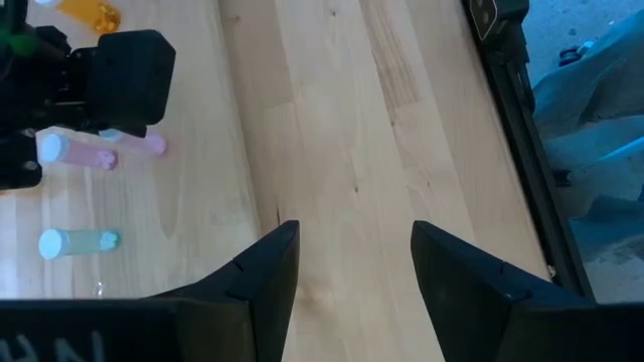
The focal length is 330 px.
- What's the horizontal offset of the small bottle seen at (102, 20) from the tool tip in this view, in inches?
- left 10.5 in
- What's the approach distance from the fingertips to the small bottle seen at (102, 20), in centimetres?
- 31.3 cm
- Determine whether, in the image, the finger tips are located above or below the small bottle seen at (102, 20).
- below
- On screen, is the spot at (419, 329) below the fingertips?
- yes
